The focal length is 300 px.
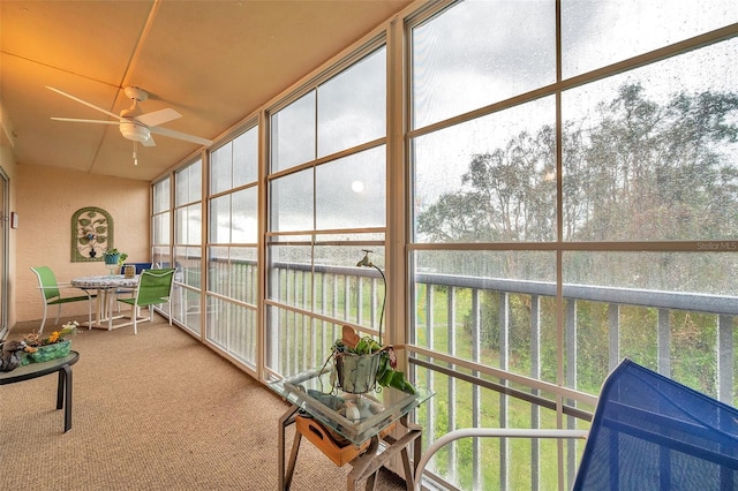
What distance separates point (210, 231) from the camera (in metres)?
3.72

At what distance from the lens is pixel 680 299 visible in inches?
36.6

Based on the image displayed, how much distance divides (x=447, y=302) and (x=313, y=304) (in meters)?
1.10

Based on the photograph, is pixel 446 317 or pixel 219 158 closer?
pixel 446 317

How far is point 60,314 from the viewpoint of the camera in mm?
5027

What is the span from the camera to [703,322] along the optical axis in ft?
2.97

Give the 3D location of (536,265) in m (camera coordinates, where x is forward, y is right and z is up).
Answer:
(1.19, 0.66, -0.08)

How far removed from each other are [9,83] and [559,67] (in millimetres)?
3797

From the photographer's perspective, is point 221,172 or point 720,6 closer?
point 720,6

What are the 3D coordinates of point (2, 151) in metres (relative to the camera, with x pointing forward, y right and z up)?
(3.74, -4.56, 1.17)

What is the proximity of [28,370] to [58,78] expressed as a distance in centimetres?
211

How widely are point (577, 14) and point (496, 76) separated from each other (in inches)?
12.5

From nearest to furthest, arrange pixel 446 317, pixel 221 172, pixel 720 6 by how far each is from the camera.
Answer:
1. pixel 720 6
2. pixel 446 317
3. pixel 221 172

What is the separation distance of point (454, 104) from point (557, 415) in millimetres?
1398

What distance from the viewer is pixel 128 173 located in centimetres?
539

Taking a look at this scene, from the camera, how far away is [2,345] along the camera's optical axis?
1.95m

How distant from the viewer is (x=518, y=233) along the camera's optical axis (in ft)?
4.06

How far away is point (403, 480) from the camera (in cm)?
161

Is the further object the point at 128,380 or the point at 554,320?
the point at 128,380

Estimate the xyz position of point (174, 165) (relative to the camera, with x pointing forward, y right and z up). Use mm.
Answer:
(4742, -3067, 1265)

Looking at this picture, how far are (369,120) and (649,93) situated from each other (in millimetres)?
1293

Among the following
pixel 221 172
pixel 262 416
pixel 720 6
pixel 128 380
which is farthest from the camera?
pixel 221 172

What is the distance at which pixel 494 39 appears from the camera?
1.34m
